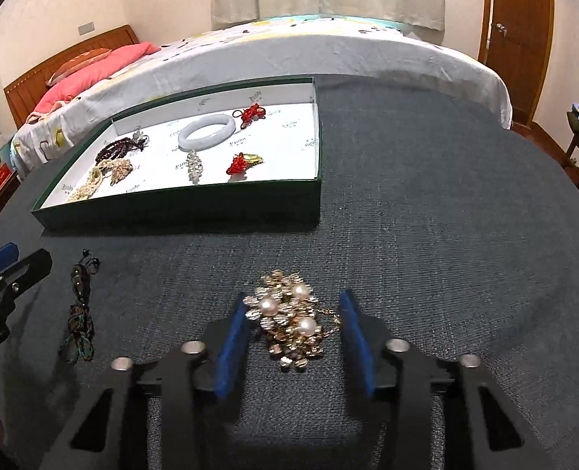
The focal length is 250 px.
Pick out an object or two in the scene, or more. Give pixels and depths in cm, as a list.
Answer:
- dark cloth (435, 249): 14.2 cm
- gold pearl brooch (292, 322): 11.2 cm

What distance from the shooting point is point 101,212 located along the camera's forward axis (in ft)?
0.54

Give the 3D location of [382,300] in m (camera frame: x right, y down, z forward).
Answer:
(0.050, 0.035, 0.126)

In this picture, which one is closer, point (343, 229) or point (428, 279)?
point (428, 279)

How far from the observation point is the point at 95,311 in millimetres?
133

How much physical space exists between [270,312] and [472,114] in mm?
437

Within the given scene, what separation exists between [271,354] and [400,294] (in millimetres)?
76

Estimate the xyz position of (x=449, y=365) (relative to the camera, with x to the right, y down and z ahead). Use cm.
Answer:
(5.2, 4.3, 6.2)

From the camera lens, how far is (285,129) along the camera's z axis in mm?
246

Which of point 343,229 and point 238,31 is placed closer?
point 343,229

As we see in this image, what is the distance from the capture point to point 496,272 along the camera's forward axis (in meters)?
0.12

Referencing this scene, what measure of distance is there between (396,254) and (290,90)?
0.24 m

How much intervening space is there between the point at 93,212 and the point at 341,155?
22.5 centimetres

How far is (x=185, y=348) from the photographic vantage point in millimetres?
73

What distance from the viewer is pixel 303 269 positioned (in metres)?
0.14

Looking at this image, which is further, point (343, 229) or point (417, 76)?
point (417, 76)

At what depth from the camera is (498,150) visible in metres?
0.22

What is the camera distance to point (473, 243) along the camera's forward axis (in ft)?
0.46
